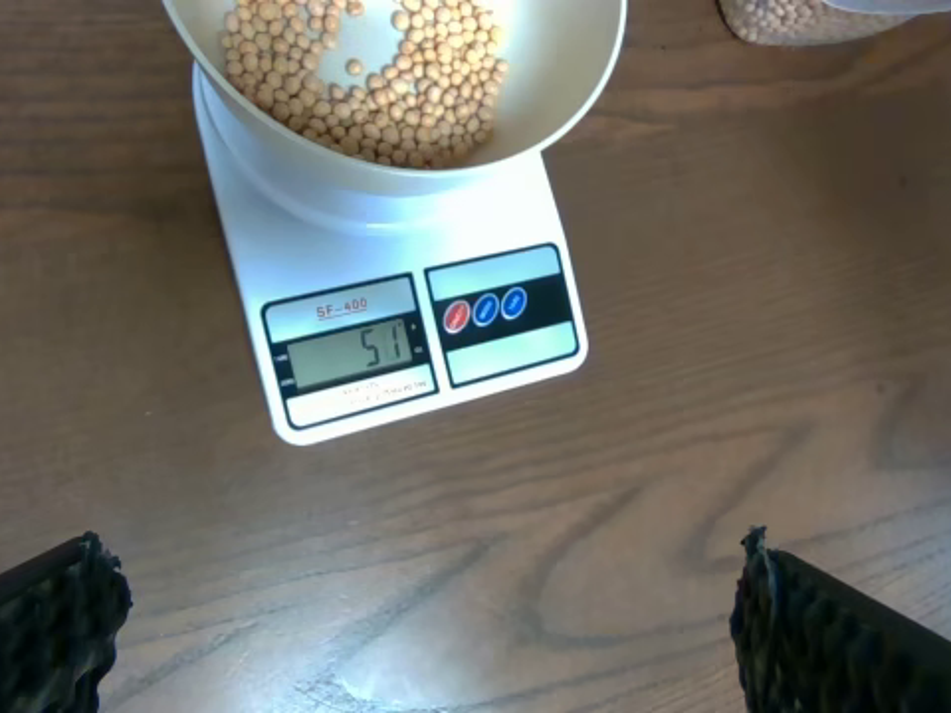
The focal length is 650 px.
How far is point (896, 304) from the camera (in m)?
0.38
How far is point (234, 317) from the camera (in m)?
0.28
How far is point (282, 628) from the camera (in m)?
0.27
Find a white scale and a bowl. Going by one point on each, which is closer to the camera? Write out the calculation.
White scale: pixel (415, 315), depth ~ 28.6 cm
Bowl: pixel (563, 32), depth ~ 25.5 cm
Compare the depths: 25.5 < 28.6
Closer to the camera: bowl
